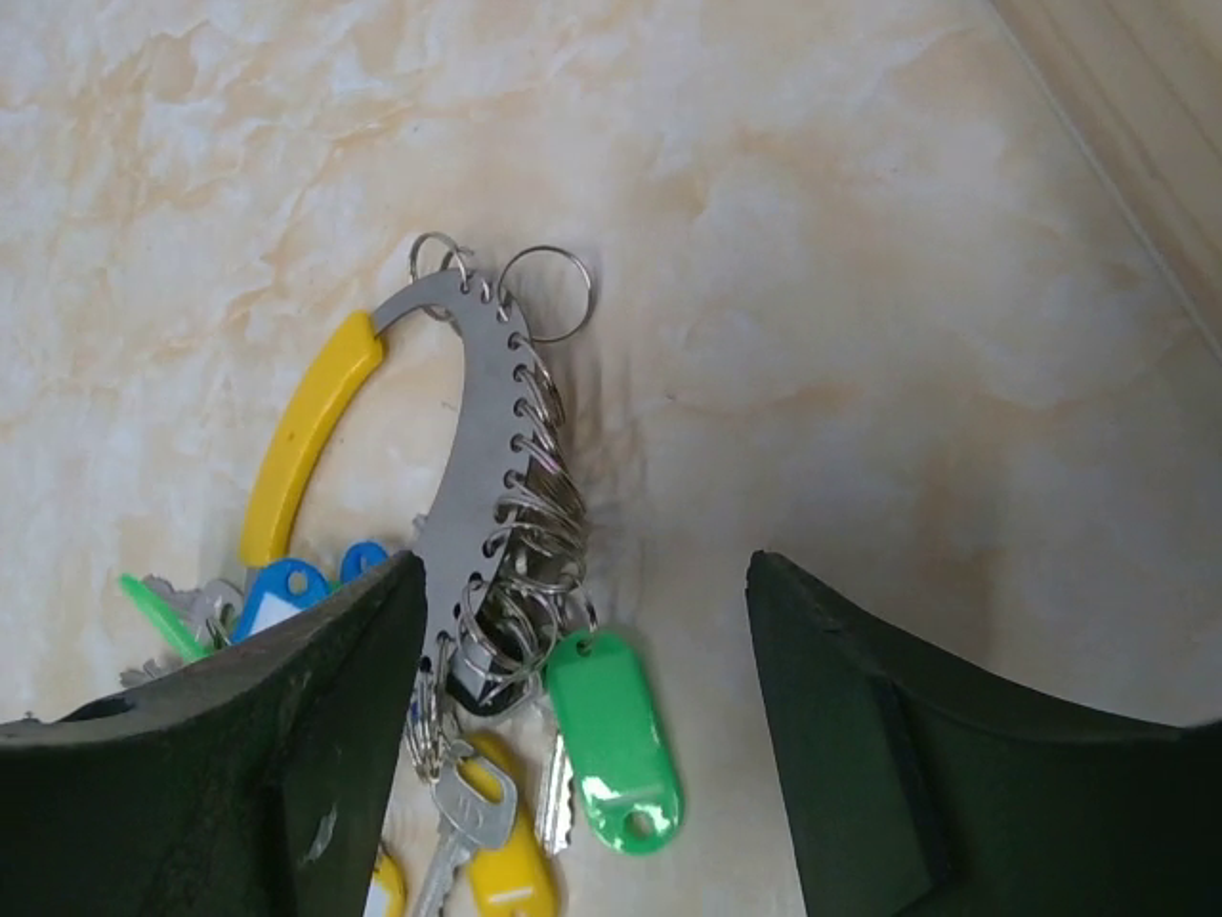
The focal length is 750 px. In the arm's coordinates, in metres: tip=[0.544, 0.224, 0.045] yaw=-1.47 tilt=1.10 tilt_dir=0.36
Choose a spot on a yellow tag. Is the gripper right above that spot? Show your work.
Yellow tag: pixel (510, 877)
Spot straight below the gripper: (635, 568)
Offset right in the image ≈ -0.031 m
Offset up in the image ≈ -0.069 m
Image right, in the arm's axes = (cos(yaw), sin(yaw)) = (cos(-1.47), sin(-1.47)) = (0.101, -0.995)
Image up, in the arm's axes = (-sin(yaw), cos(yaw)) = (0.995, 0.101)
Move = offset right * image right + offset up * image up = -0.031 * (0.101, -0.995) + (-0.069) * (0.995, 0.101) = (-0.072, 0.024) m
Goal = tip + move = (0.544, 0.224) + (-0.072, 0.024) = (0.472, 0.248) m
Distance to move = sqrt((-0.072)^2 + 0.024^2) = 0.076 m
Lined up (within 0.02 m)? 0.076 >= 0.02, so no
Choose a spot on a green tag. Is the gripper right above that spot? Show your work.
Green tag: pixel (625, 778)
Spot straight below the gripper: (635, 568)
Offset right in the image ≈ -0.001 m
Offset up in the image ≈ -0.044 m
Image right, in the arm's axes = (cos(yaw), sin(yaw)) = (cos(-1.47), sin(-1.47)) = (0.101, -0.995)
Image up, in the arm's axes = (-sin(yaw), cos(yaw)) = (0.995, 0.101)
Move = offset right * image right + offset up * image up = -0.001 * (0.101, -0.995) + (-0.044) * (0.995, 0.101) = (-0.044, -0.003) m
Goal = tip + move = (0.544, 0.224) + (-0.044, -0.003) = (0.500, 0.221) m
Distance to move = sqrt((-0.044)^2 + (-0.003)^2) = 0.044 m
Lined up (within 0.02 m)? 0.044 >= 0.02, so no
